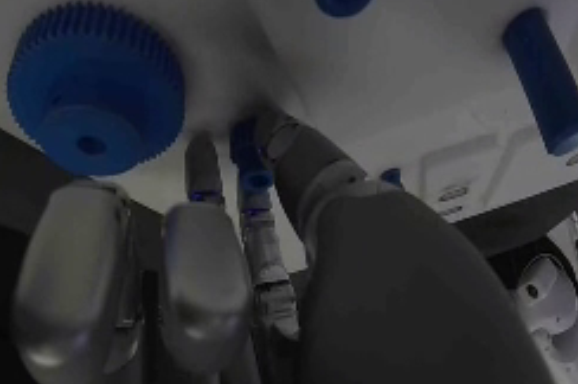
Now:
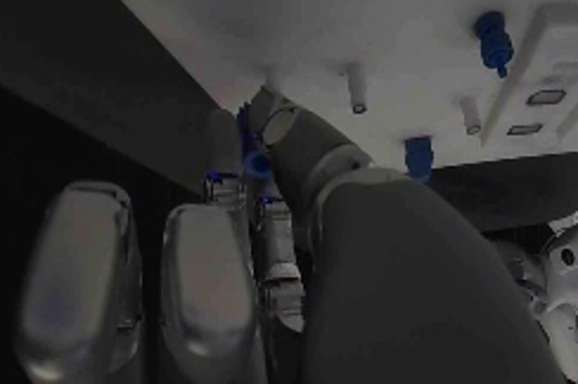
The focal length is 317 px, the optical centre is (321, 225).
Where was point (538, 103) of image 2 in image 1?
[449, 198]
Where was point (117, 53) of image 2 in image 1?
[153, 231]
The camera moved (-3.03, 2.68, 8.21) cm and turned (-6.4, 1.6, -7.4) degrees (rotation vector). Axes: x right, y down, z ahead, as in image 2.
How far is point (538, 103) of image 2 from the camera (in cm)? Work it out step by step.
Same point in image 1: (449, 198)
Lens distortion: too large to triangulate
Estimated depth: about 15.7 cm
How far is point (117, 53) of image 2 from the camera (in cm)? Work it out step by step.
Same point in image 1: (153, 231)
Lens distortion: too large to triangulate
Estimated depth: about 11.6 cm
